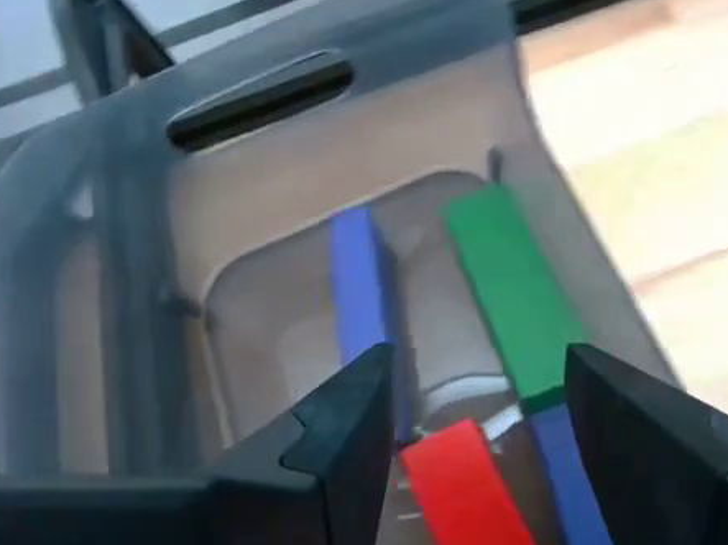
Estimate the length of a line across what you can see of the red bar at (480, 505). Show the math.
Actual size ≈ 2.4 cm
Edge pixels: (429, 529), (509, 493)
Size in the image = √((509 − 429)² + (529 − 493)²) = 88 px
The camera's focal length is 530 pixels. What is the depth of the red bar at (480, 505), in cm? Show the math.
Distance from the camera = focal length × actual size / size in the image = 530 × 2.4 / 88 = 14.5 cm
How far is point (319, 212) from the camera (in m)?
0.209
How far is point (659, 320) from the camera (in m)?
0.175
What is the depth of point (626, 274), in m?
0.182
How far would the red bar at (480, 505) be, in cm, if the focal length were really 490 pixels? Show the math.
Distance from the camera = focal length × actual size / size in the image = 490 × 2.4 / 88 = 13.4 cm
